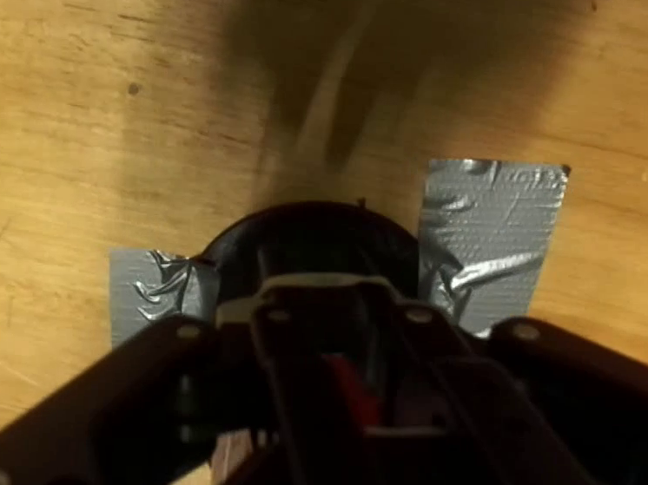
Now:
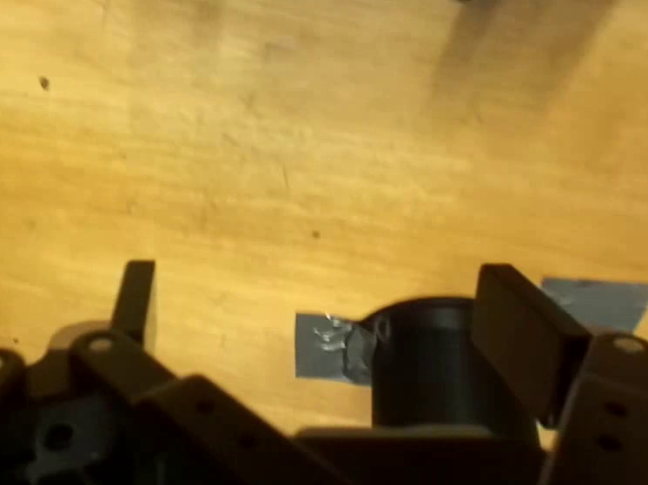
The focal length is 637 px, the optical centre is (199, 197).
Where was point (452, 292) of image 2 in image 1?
[316, 196]
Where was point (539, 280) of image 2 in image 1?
[422, 168]
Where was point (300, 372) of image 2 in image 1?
hidden
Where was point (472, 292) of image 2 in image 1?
[339, 197]
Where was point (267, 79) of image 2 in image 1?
out of view
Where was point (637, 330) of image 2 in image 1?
[548, 255]
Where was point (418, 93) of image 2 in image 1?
out of view
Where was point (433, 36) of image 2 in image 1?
out of view
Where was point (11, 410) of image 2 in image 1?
on the gripper
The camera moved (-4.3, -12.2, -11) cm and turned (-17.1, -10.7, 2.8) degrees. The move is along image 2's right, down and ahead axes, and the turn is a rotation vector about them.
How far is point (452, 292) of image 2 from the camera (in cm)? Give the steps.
Match in image 1: (316, 196)
Lens distortion: small
Corrected for the turn = (316, 196) rotated by (17.1, 10.7, -2.8) degrees = (450, -16)
Disparity in y = -16 - 292 = -308 px
Pixels from centre = -16 - 197 = -213 px
Depth = (focal length * move down - pixels from centre * move ahead) / disparity = (637 * (-12.2) - (-213) * (-11)) / (-308) = (-7771.4 - 2343) / (-308) = -10114.4 / (-308) = 32.8 cm
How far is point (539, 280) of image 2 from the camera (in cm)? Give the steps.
Match in image 1: (422, 168)
Lens distortion: small
Corrected for the turn = (422, 168) rotated by (17.1, 10.7, -2.8) degrees = (581, -61)
Disparity in y = -61 - 280 = -341 px
Pixels from centre = -61 - 197 = -258 px
Depth = (focal length * move down - pixels from centre * move ahead) / disparity = (637 * (-12.2) - (-258) * (-11)) / (-341) = (-7771.4 - 2838) / (-341) = -10609.4 / (-341) = 31.1 cm
